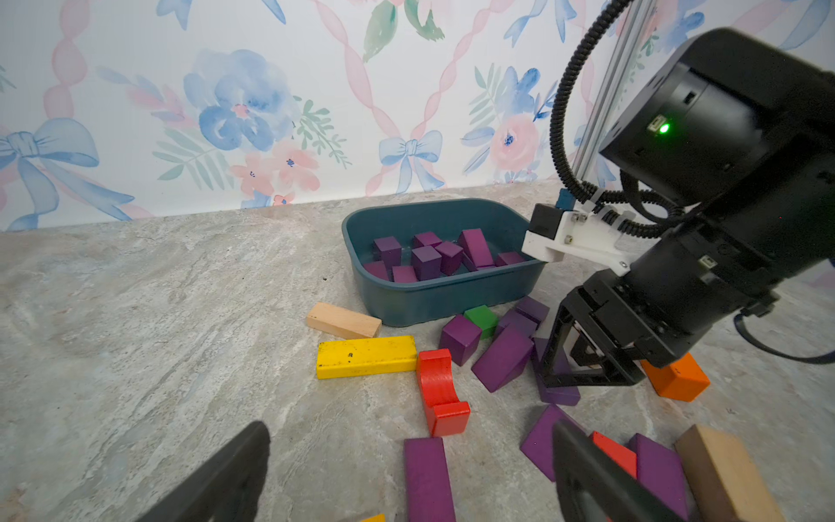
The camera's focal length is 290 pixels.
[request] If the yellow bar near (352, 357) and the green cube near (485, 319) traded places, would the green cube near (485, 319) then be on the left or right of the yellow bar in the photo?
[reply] Left
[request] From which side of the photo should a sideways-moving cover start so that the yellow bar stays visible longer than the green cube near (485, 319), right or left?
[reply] Right
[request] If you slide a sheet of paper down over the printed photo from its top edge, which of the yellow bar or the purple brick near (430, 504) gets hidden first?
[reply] The yellow bar
